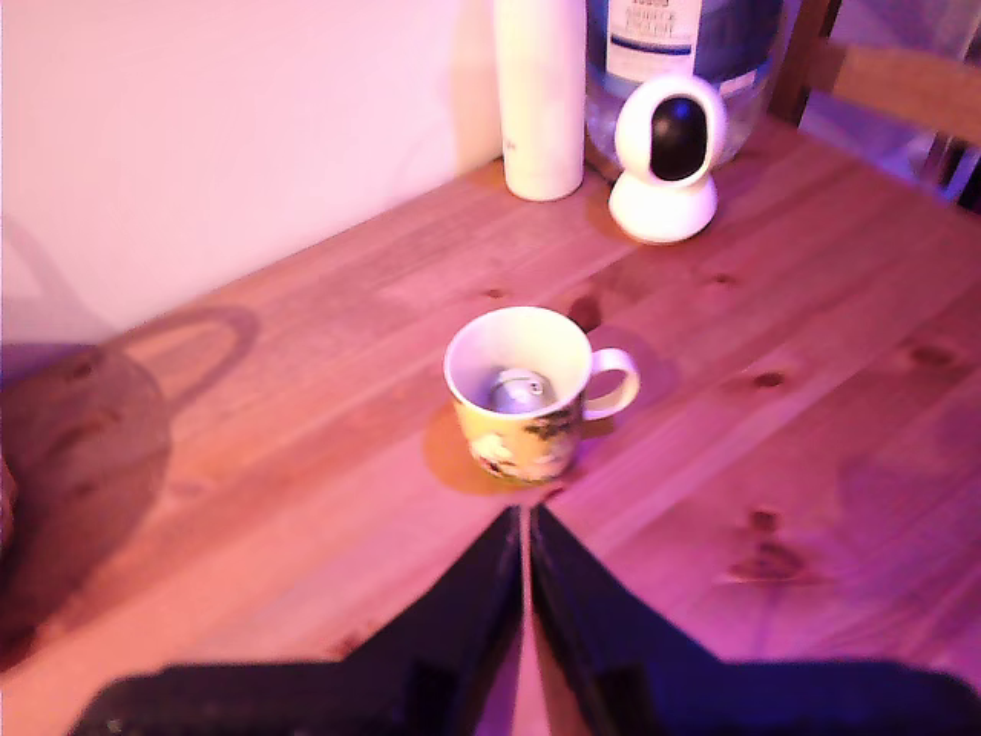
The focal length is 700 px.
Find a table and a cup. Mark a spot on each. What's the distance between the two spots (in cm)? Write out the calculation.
Table: pixel (308, 508), depth ≈ 41.6 cm
Cup: pixel (521, 448), depth ≈ 37.9 cm
Offset across the image ≈ 13.1 cm
Depth offset = 41.6 − 37.9 = 3.7 cm
Total distance = √(offset across the image² + depth offset²) = √(13.1² + 3.7²) = 13.6 cm
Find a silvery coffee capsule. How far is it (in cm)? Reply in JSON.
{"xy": [520, 391], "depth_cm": 42.1}
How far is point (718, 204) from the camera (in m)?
0.576
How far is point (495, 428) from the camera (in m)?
0.364
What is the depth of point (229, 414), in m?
0.470
